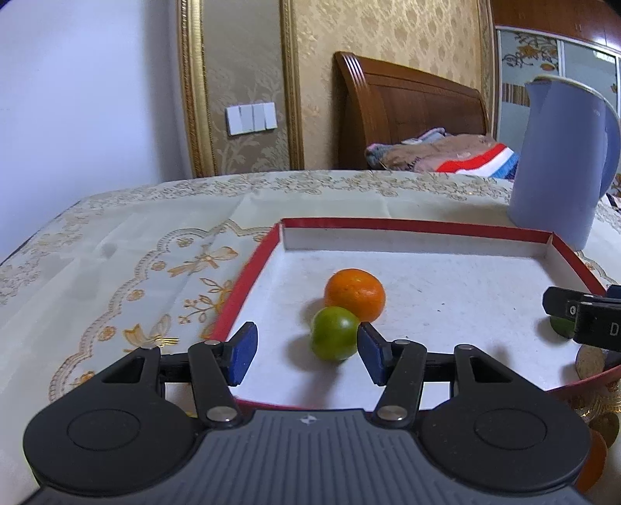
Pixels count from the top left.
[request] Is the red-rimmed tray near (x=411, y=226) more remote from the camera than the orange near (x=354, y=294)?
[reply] yes
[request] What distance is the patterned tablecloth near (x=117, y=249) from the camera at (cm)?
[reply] 32.5 cm or so.
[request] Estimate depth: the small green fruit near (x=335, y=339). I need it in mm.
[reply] 166 mm or so.
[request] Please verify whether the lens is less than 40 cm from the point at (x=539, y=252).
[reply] yes
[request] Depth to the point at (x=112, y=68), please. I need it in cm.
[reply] I'd say 55.0 cm.
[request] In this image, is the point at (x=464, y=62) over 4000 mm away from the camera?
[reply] no
